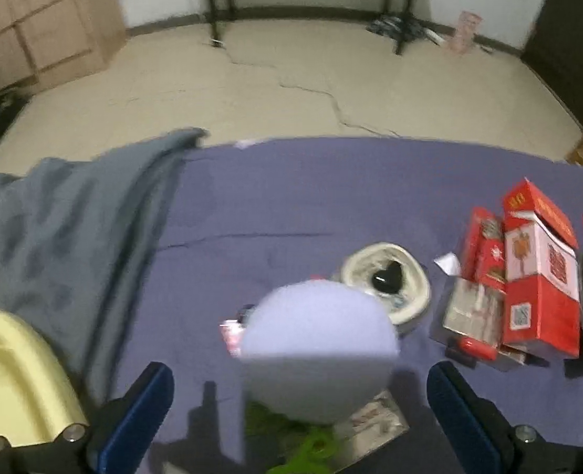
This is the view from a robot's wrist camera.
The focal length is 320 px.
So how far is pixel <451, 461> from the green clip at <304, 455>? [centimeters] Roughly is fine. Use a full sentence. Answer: Pixel <451, 461> and the green clip at <304, 455> sit about 9 cm from each other.
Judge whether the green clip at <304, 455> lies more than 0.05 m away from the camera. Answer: yes
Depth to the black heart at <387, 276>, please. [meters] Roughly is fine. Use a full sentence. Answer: From the viewpoint of this photo, the black heart at <387, 276> is 0.15 m away.
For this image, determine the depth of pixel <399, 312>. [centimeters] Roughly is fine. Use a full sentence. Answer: Pixel <399, 312> is at a depth of 15 cm.
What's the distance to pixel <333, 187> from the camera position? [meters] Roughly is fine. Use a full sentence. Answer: The z-distance from the camera to pixel <333, 187> is 0.22 m.
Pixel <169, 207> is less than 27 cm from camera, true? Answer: yes
